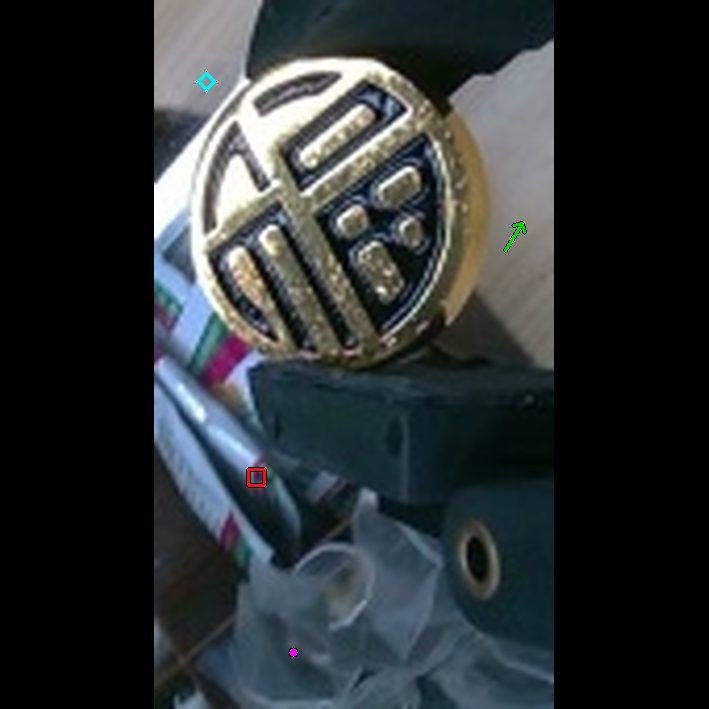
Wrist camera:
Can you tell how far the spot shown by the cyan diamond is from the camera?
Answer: The z-distance from the camera to the spot shown by the cyan diamond is 308 mm.
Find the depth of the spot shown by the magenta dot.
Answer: Along the camera's viewing axis, the spot shown by the magenta dot is 247 mm out.
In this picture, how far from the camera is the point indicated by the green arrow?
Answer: The camera depth at the point indicated by the green arrow is 258 mm.
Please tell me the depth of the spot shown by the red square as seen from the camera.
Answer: The distance between the lens and the spot shown by the red square is 254 mm.
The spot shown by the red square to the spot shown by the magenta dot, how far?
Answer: Between the spot shown by the red square and the spot shown by the magenta dot, the distance is 47 mm.
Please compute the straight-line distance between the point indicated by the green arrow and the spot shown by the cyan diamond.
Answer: A straight line from the point indicated by the green arrow to the spot shown by the cyan diamond would be 125 mm long.
